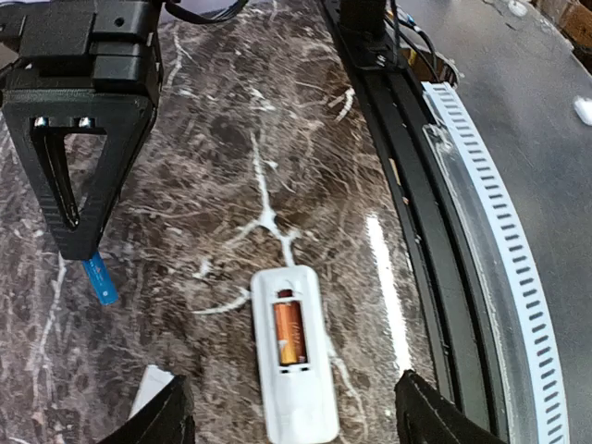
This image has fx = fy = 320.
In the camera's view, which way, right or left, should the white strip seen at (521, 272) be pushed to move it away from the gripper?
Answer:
right
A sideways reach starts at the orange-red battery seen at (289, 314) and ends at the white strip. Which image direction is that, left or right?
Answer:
right
